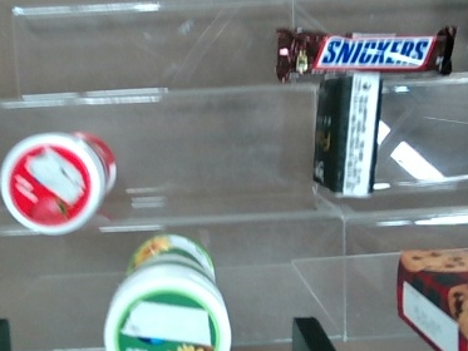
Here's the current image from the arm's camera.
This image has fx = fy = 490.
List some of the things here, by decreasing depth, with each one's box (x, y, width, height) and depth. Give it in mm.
Snickers bar: [276, 26, 181, 55], 387 mm
small black box: [314, 73, 67, 124], 289 mm
red white round container: [0, 133, 117, 103], 263 mm

